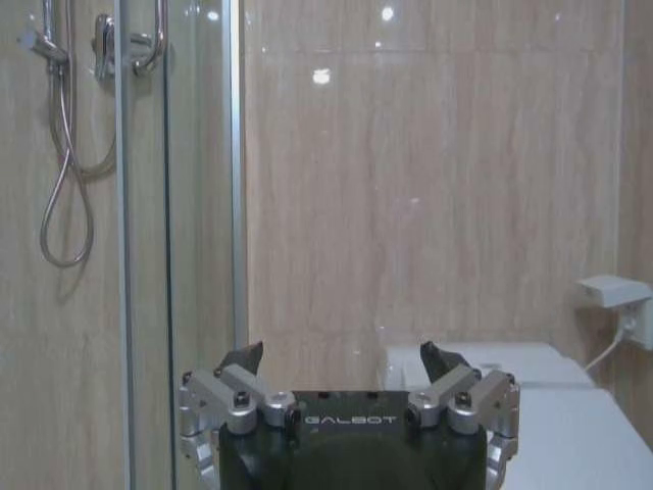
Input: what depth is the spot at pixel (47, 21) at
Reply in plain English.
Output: From the look of it, the spot at pixel (47, 21) is 89.0 cm from the camera.
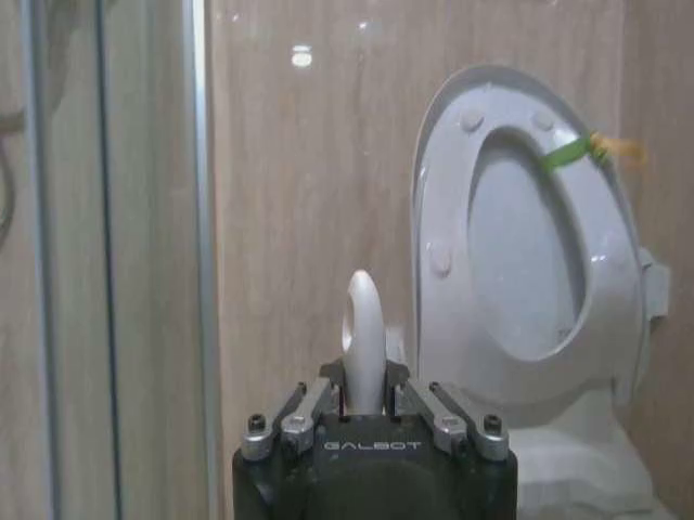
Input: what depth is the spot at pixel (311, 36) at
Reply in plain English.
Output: From the look of it, the spot at pixel (311, 36) is 85.6 cm from the camera.
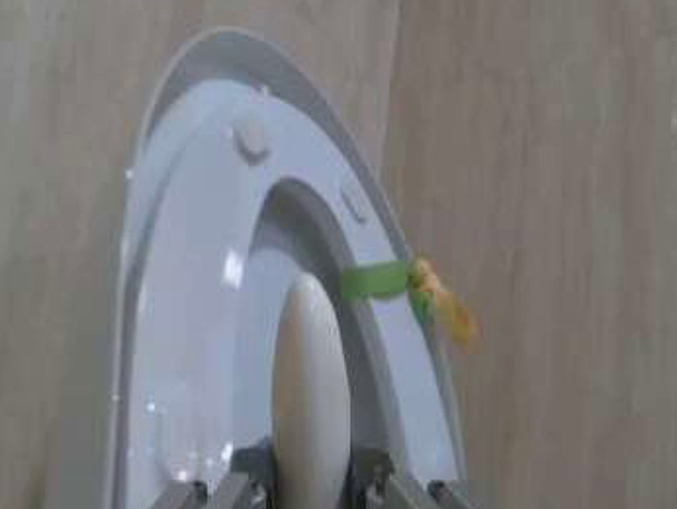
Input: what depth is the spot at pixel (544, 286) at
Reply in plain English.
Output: From the look of it, the spot at pixel (544, 286) is 94.7 cm from the camera.
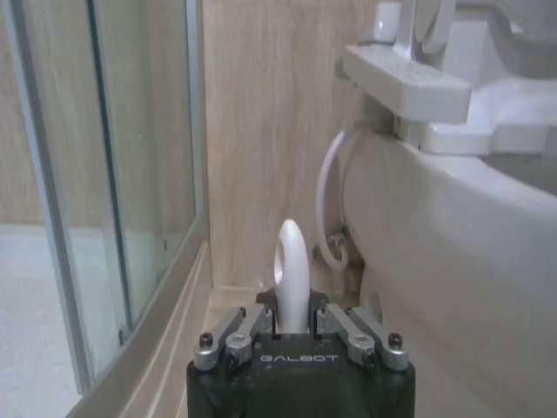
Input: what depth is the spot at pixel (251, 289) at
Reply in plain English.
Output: From the look of it, the spot at pixel (251, 289) is 75.5 cm from the camera.
